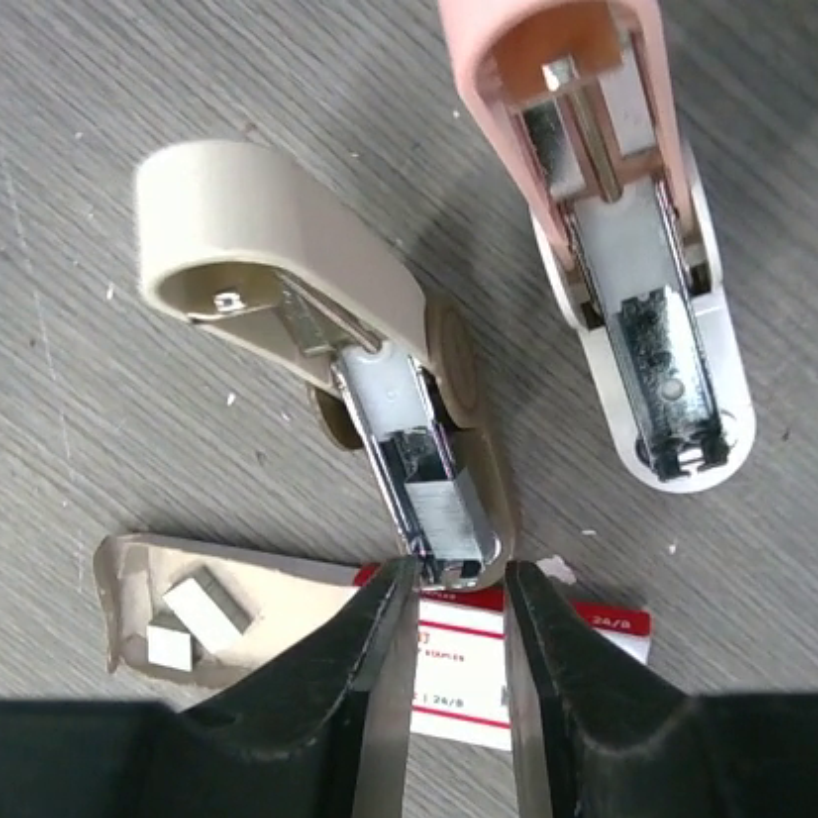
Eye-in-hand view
the stapler located at column 563, row 80 offset left or right	0.012 m right
